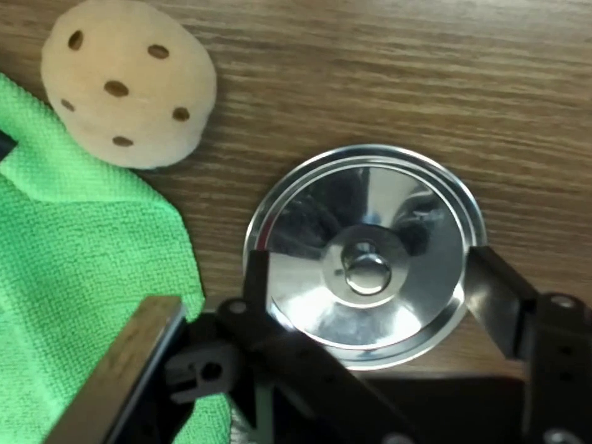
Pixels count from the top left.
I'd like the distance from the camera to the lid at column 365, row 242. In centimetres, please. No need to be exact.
about 18 centimetres

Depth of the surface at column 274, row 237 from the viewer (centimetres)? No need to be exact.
about 19 centimetres

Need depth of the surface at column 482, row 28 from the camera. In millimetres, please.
about 163 millimetres

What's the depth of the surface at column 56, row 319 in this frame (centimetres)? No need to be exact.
about 18 centimetres

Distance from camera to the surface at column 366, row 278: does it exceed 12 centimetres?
yes

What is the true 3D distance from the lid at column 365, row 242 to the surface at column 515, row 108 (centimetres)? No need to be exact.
about 8 centimetres

